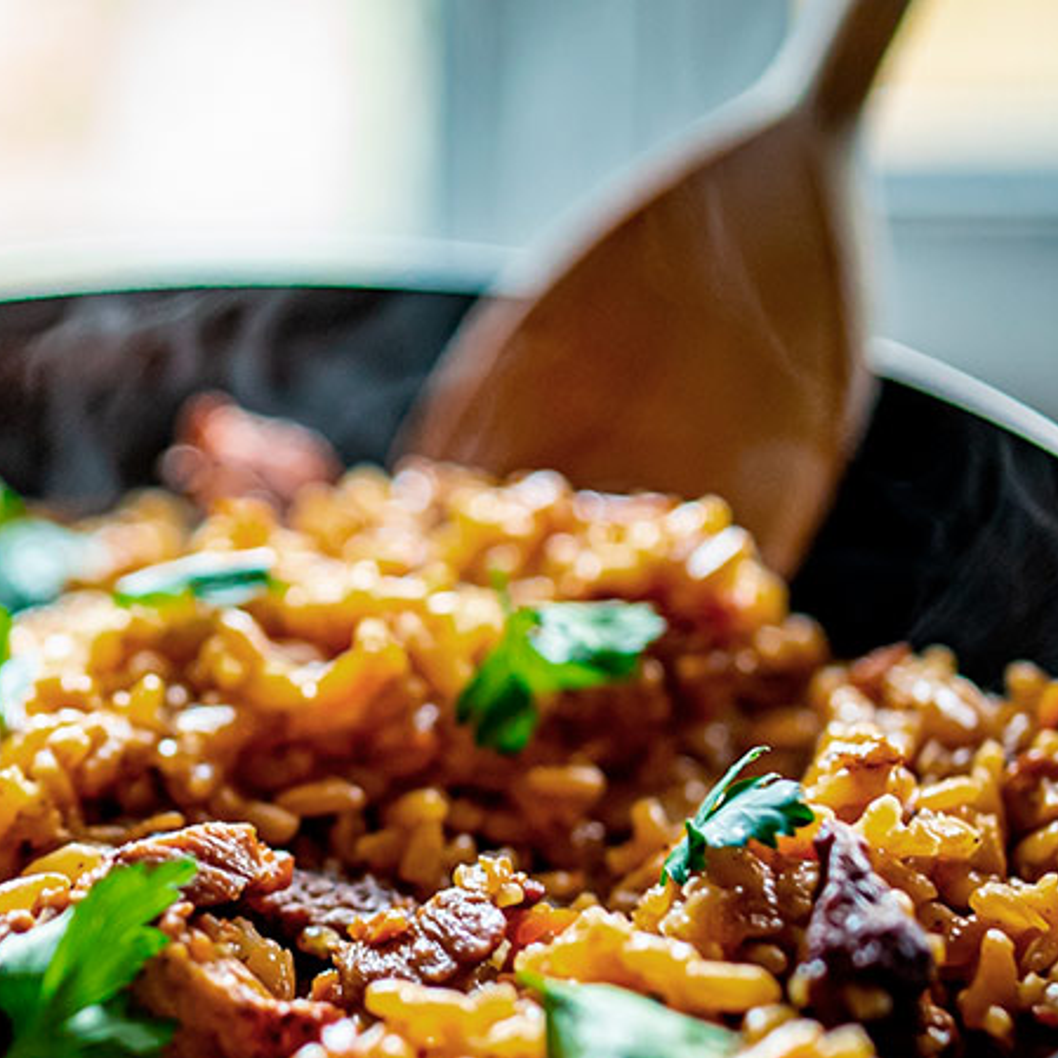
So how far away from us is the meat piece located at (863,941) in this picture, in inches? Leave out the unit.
12.9
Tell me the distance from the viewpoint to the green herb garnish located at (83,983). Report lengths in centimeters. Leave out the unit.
33.5
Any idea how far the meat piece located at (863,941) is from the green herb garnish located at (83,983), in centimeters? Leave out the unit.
8.6
